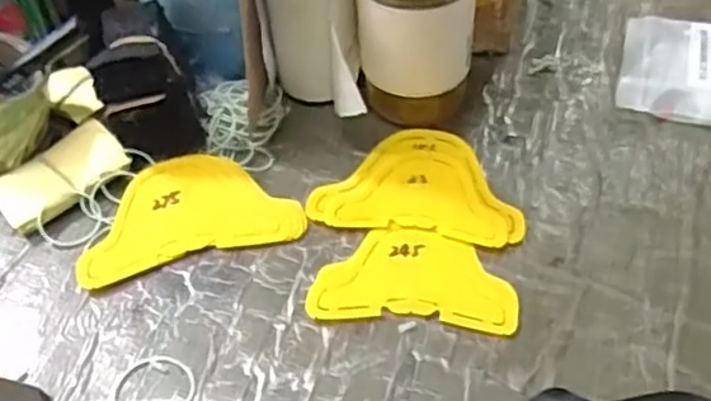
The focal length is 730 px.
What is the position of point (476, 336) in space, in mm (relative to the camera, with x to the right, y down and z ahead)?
(73, 82, 439)

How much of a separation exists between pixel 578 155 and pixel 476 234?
0.105 metres

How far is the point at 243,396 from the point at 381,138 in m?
0.220

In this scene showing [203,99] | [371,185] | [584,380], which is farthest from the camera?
[203,99]

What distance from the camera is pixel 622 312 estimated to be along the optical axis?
0.445 m

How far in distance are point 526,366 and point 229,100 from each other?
29.6cm

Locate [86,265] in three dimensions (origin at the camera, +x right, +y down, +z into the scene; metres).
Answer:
(-0.176, 0.043, 0.481)

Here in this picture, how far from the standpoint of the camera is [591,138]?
534mm

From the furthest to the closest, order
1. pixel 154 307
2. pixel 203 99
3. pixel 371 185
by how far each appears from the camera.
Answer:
1. pixel 203 99
2. pixel 371 185
3. pixel 154 307

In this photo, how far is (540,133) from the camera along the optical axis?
1.773 ft

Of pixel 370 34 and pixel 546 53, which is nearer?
pixel 370 34

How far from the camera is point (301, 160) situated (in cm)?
53.8

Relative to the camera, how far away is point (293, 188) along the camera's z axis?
0.520 metres

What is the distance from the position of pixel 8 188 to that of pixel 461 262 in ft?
1.052

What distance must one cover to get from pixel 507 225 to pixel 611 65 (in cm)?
18.6

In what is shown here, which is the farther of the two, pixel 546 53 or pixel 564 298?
pixel 546 53

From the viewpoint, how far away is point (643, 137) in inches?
20.95

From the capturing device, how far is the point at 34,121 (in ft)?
1.728

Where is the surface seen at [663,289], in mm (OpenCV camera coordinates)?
(191, 56, 454)

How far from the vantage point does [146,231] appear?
49.7 cm

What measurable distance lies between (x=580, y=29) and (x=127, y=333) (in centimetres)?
42.9

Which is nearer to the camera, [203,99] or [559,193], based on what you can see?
[559,193]

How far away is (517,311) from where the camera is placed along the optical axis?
446 mm
